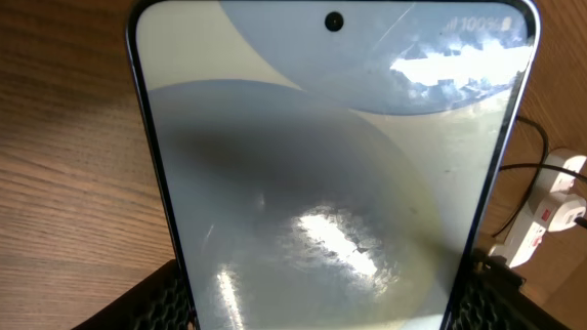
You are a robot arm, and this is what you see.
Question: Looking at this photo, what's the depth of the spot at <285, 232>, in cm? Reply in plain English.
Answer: The estimated depth of the spot at <285, 232> from the camera is 8.1 cm.

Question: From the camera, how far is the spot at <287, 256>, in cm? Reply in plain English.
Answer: Along the camera's viewing axis, the spot at <287, 256> is 8.5 cm out.

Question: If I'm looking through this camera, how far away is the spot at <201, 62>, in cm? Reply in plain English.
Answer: The spot at <201, 62> sits 6.4 cm from the camera.

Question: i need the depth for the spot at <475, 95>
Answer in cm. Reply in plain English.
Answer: Relative to the camera, the spot at <475, 95> sits at a depth of 6.4 cm.

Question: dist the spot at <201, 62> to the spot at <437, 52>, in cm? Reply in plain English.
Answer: The spot at <437, 52> lies at a distance from the spot at <201, 62> of about 4.5 cm.

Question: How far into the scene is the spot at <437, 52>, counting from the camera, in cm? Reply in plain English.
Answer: The estimated depth of the spot at <437, 52> from the camera is 6.1 cm.

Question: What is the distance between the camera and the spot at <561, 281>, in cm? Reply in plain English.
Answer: The depth of the spot at <561, 281> is 77.0 cm.

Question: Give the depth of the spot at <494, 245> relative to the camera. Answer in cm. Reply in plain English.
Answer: The distance from the camera to the spot at <494, 245> is 51.5 cm.

